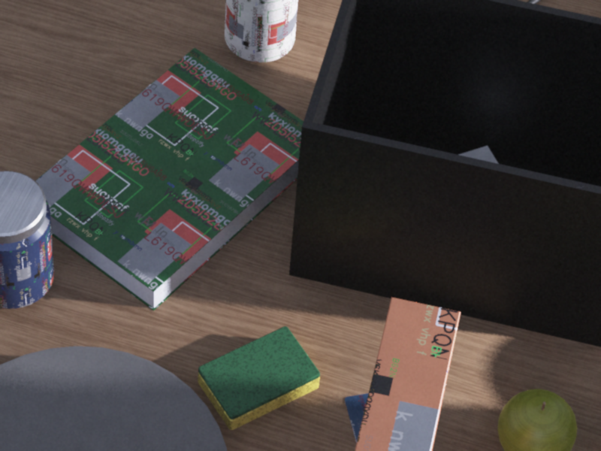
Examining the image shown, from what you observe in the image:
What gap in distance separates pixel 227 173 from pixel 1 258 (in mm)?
253

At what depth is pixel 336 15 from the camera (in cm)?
217.6

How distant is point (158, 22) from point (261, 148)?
0.713 feet

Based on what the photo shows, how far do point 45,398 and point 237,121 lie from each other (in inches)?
13.83

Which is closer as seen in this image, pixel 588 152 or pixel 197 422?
pixel 197 422

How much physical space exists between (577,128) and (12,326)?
0.57 meters

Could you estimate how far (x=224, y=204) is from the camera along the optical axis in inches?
77.98

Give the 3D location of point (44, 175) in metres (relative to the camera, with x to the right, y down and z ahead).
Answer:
(-0.243, -0.048, 1.990)

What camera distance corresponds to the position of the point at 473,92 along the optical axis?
2.00 meters

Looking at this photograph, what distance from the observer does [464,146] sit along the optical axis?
2069 mm

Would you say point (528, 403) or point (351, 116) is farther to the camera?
point (351, 116)

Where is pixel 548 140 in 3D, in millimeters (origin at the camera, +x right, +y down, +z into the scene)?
(241, -82, 2031)

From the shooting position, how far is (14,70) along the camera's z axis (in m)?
2.11

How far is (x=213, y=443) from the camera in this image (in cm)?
183.7

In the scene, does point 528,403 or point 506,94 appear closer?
point 528,403

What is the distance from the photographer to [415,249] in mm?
1896

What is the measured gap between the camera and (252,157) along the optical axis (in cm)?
201.7

